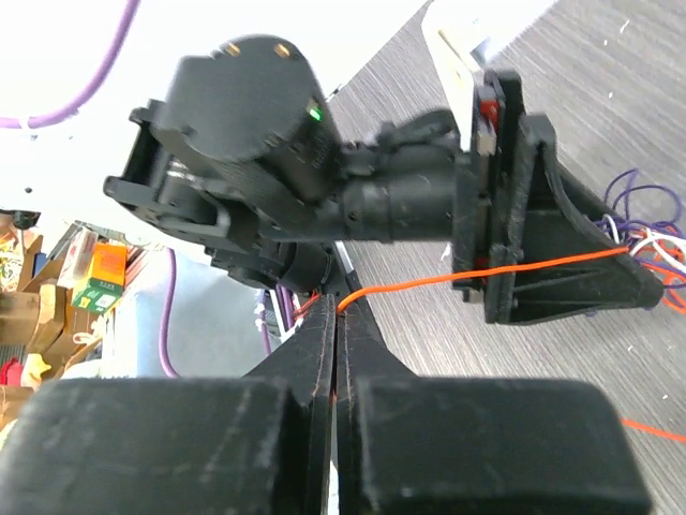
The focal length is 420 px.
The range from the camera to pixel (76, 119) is 247mm.
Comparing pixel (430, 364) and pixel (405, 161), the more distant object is pixel (430, 364).
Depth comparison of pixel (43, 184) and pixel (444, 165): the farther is pixel (43, 184).
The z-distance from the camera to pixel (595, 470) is 30mm.
